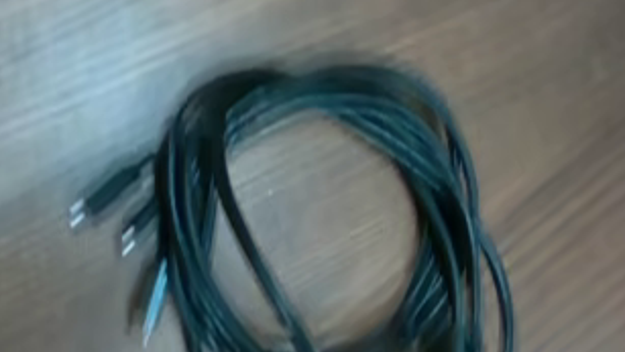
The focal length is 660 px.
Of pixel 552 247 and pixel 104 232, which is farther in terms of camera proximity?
pixel 552 247

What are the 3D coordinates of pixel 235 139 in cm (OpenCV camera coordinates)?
(-3.1, -1.4, 25.9)

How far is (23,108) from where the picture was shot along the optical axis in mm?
233

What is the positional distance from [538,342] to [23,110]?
0.770 feet

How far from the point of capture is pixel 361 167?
0.913 ft

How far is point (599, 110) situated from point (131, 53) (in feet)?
0.673

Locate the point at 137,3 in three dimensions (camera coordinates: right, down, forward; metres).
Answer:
(-0.067, -0.067, 0.250)

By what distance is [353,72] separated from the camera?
27.7 centimetres

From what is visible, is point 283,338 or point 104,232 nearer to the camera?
point 104,232

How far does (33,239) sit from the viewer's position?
0.232m

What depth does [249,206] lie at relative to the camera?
0.261m

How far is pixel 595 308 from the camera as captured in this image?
1.025 ft

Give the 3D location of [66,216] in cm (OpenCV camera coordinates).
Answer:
(-9.2, 1.5, 23.6)

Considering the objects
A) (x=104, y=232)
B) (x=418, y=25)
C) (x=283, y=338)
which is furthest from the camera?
(x=418, y=25)

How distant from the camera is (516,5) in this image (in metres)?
0.307

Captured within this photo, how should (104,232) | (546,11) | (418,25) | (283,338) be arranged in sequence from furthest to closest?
(546,11)
(418,25)
(283,338)
(104,232)

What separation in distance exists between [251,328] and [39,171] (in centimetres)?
10.2

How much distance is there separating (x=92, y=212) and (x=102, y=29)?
70 millimetres

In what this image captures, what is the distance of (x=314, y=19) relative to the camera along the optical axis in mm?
275

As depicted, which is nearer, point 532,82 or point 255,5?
point 255,5

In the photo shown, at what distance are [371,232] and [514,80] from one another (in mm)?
92

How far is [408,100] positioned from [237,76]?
7.2 centimetres

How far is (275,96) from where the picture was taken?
0.263m
